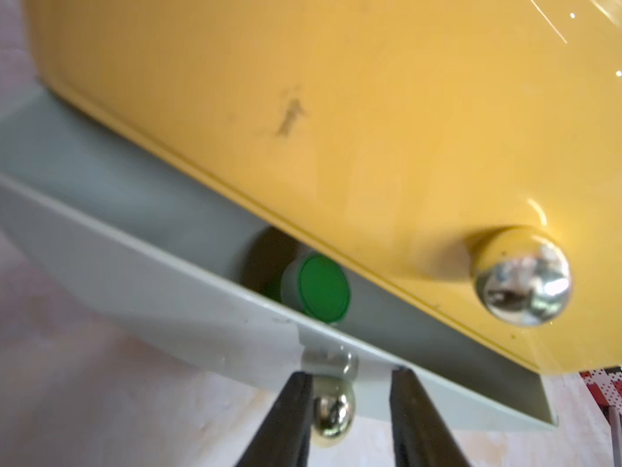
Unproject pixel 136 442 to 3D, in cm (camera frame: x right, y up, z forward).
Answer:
(-6.6, -7.5, 12.9)

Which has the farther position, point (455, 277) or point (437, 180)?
point (455, 277)

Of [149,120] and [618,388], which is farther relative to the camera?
[618,388]

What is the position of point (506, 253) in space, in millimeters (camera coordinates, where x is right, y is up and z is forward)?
(46, -4, 66)

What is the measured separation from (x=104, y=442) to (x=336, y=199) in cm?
12.6

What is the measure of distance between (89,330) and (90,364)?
1.2 centimetres

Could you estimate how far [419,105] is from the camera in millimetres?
51

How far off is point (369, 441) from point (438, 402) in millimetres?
97

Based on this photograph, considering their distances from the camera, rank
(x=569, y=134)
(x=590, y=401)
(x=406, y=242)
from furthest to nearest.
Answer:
(x=590, y=401) > (x=406, y=242) > (x=569, y=134)

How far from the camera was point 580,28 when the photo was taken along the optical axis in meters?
0.04

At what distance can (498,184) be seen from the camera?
0.06 m

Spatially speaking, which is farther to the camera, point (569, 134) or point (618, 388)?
point (618, 388)

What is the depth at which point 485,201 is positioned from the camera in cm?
6.3

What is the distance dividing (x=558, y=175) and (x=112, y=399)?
16.4cm

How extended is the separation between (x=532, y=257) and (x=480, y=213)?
1.5 cm

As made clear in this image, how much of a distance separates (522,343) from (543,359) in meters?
0.02

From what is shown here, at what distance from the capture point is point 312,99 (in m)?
0.05

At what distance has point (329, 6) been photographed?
0.04 metres

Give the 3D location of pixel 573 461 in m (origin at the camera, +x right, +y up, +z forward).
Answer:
(0.287, -0.234, 0.303)

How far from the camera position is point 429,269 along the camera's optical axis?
8.4 centimetres

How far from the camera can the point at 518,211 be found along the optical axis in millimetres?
63

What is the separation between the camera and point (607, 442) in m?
0.37

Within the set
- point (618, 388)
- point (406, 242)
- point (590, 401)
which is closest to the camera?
point (406, 242)
